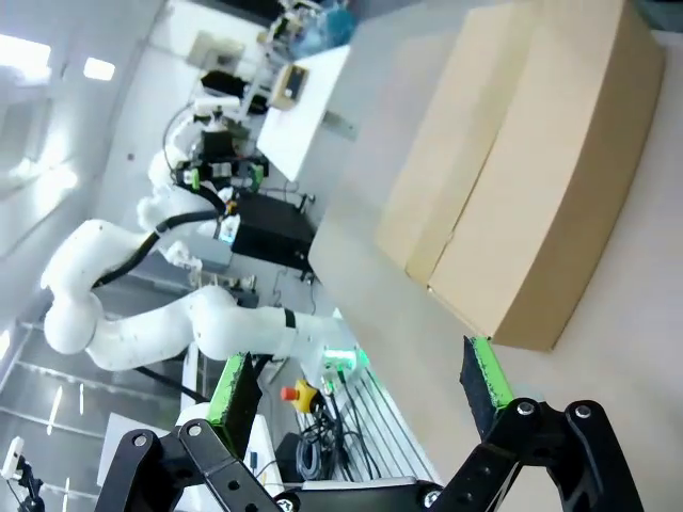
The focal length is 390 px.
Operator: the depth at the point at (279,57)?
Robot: Its depth is about 5.420 m.
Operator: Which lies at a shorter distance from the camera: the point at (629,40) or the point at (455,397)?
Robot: The point at (629,40) is closest.
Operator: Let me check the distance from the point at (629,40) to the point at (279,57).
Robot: My estimate is 6.146 m.
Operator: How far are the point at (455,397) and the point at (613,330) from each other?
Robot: About 0.216 m, straight-line.
